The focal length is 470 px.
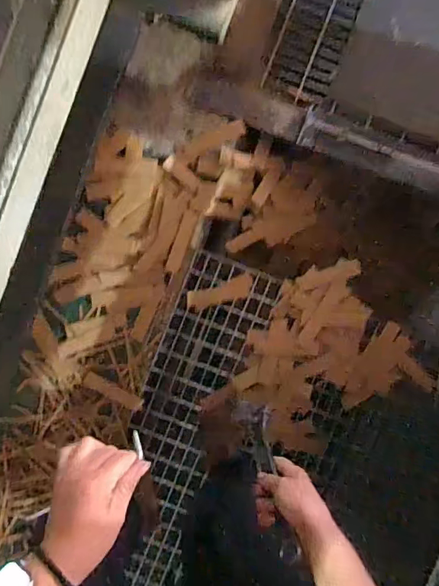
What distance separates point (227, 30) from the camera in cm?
109.7

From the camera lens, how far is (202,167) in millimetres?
1195

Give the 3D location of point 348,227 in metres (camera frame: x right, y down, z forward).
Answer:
(0.355, -0.181, 1.279)

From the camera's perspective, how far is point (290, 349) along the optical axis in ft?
3.836

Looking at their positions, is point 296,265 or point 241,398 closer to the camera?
point 241,398

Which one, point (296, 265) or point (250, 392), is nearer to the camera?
point (250, 392)

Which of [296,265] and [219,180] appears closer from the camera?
[219,180]

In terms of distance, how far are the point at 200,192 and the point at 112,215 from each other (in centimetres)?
23.4

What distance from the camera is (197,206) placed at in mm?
1204

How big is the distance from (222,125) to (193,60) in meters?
0.165

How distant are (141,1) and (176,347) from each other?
827mm

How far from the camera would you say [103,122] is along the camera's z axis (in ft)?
3.794

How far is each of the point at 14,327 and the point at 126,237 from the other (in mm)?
364

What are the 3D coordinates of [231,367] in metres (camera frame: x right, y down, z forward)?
(0.030, 0.195, 1.211)

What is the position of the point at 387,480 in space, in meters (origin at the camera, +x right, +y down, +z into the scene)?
(0.422, 0.471, 1.169)

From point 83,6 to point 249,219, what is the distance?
646mm

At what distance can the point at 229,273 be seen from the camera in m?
1.198

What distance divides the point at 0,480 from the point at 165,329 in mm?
579

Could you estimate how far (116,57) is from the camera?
1107mm

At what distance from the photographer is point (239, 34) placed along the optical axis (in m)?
1.146

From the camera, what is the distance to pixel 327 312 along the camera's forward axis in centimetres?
118.0
